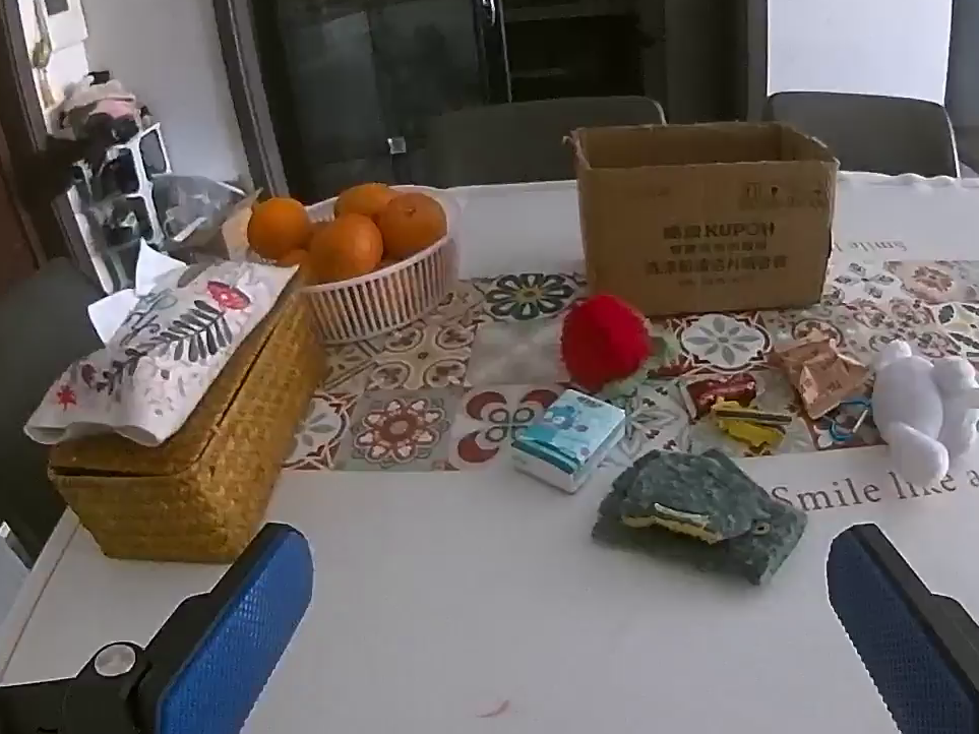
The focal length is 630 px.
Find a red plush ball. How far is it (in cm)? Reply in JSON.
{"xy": [605, 340], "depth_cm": 48.0}
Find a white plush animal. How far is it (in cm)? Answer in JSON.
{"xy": [928, 406], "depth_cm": 39.8}
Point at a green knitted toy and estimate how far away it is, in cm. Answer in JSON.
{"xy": [699, 517], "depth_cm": 35.8}
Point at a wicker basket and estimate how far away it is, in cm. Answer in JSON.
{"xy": [196, 465], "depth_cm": 34.2}
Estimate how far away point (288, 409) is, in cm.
48.2
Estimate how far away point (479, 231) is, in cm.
79.5
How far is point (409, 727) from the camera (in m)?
0.289
